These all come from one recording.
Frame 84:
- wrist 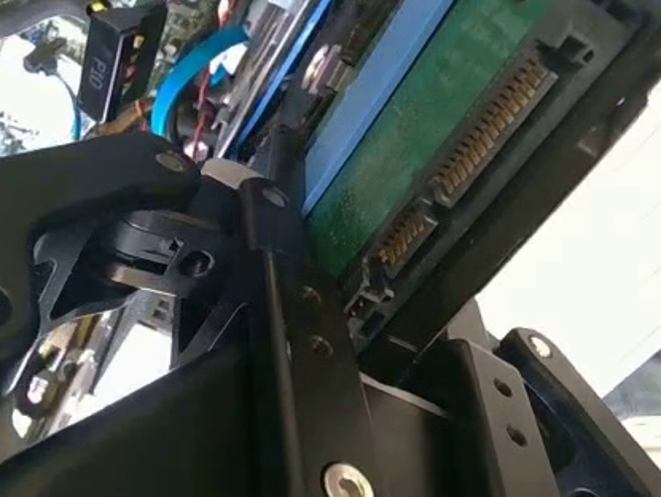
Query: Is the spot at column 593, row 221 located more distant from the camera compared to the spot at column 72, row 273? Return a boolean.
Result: True
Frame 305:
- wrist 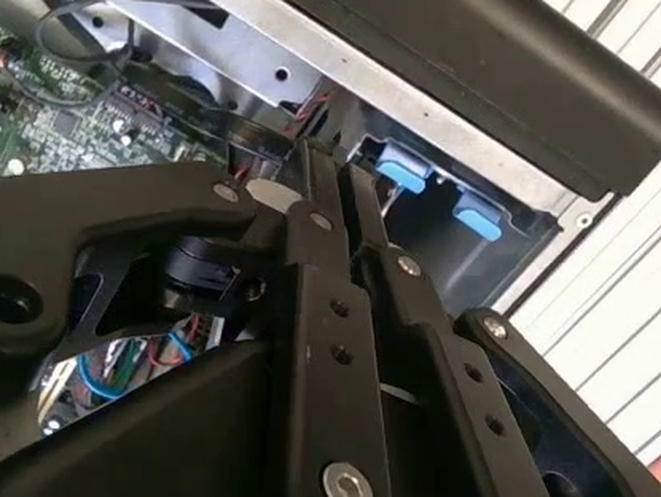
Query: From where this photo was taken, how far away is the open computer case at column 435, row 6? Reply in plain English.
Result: The z-distance from the camera to the open computer case at column 435, row 6 is 0.167 m.
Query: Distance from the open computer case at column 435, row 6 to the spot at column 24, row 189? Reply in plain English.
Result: Straight-line distance, the spot at column 24, row 189 to the open computer case at column 435, row 6: 0.122 m.
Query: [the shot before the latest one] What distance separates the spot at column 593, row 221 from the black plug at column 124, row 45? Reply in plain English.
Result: The spot at column 593, row 221 and the black plug at column 124, row 45 are 0.351 m apart.
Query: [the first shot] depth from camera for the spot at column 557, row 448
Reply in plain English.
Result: Measured from the camera, the spot at column 557, row 448 is 0.110 m away.
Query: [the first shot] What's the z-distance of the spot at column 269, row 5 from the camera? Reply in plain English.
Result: The spot at column 269, row 5 is at a depth of 0.230 m.
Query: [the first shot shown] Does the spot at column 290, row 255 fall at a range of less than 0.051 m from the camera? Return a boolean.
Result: False
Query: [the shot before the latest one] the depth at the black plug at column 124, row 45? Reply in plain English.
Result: The camera is separated from the black plug at column 124, row 45 by 0.115 m.
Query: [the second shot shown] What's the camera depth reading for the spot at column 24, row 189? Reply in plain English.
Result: Looking through the camera, the spot at column 24, row 189 is about 0.085 m away.
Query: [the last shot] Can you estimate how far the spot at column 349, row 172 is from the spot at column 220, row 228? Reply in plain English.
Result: Taking depth into account, the spot at column 220, row 228 and the spot at column 349, row 172 are 0.059 m apart.
